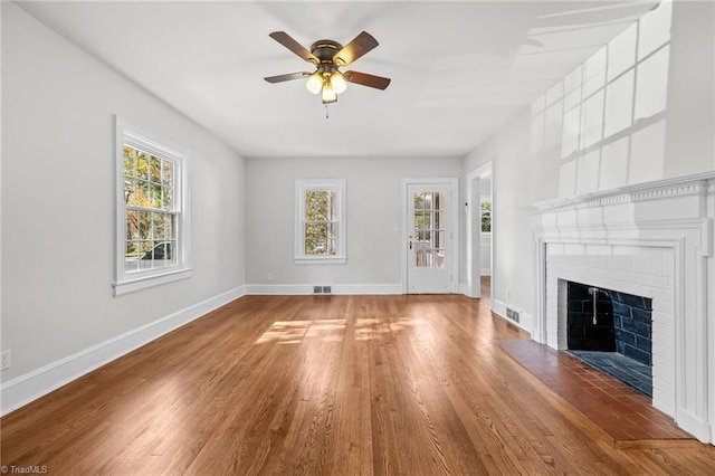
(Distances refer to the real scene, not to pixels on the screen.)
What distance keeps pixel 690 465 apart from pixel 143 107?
4902 millimetres

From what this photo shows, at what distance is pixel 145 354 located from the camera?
3.24m

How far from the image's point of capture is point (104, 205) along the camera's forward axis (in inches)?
119

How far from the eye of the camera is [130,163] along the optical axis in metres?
3.50

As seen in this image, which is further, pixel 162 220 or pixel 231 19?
pixel 162 220

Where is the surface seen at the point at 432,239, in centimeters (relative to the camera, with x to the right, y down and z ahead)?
(142, 3, 654)

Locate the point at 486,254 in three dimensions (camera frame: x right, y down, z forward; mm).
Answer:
(3597, 452, 9664)

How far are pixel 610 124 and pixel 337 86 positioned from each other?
84.5 inches

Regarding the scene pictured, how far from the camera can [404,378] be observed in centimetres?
270

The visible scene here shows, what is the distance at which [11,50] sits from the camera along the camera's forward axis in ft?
7.34

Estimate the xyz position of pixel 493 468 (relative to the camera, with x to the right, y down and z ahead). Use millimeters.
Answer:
(647, 1100, 1652)

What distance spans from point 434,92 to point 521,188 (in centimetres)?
164

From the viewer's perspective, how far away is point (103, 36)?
102 inches

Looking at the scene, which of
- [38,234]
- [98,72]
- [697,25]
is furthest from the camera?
[98,72]

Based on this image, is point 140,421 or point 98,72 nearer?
point 140,421

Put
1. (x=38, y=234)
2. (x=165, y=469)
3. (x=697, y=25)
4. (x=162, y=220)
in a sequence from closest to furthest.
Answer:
(x=165, y=469)
(x=697, y=25)
(x=38, y=234)
(x=162, y=220)

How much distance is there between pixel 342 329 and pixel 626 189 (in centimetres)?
303

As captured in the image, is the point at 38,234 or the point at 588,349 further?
the point at 588,349

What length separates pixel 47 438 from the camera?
1896 mm

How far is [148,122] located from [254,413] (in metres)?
3.16

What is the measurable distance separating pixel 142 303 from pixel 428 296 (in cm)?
444

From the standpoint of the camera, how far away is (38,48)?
7.92 ft

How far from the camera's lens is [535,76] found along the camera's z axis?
3.23 meters
